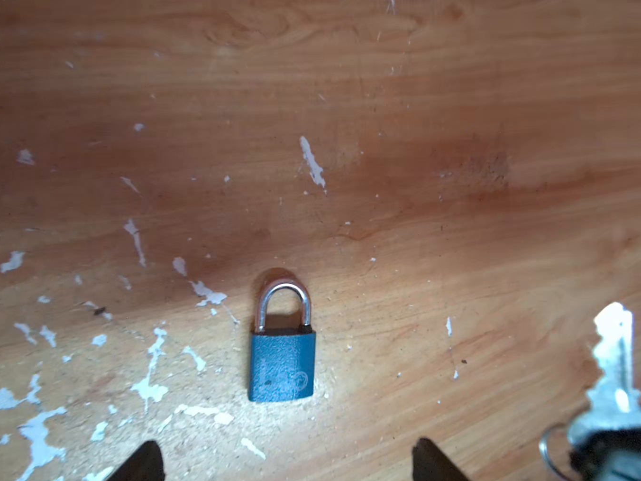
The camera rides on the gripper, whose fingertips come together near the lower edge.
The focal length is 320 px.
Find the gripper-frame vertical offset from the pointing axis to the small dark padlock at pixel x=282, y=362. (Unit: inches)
Down by 1.2 inches.
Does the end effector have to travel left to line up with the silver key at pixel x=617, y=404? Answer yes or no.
No.
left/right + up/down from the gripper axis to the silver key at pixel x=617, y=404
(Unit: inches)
Right by 11.6 inches; down by 5.3 inches.
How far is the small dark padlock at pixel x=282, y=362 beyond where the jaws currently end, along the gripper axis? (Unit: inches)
Approximately 2.9 inches.
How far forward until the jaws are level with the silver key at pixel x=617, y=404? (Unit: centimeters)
Approx. 13.7 centimeters.
